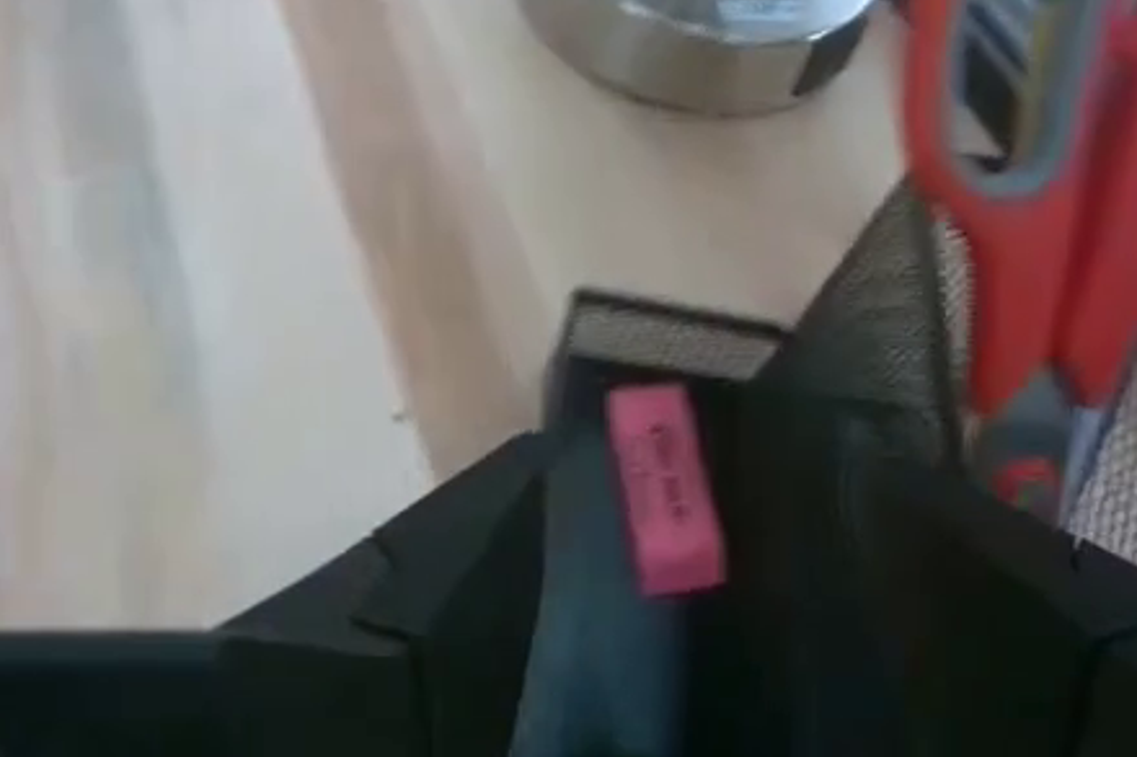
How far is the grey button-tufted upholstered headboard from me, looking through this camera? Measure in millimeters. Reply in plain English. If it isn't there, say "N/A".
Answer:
N/A
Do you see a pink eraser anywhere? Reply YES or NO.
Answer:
YES
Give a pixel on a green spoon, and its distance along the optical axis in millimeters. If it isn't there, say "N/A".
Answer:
N/A
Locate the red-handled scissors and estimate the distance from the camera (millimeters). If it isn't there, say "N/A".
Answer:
<1094, 135>, 134 mm
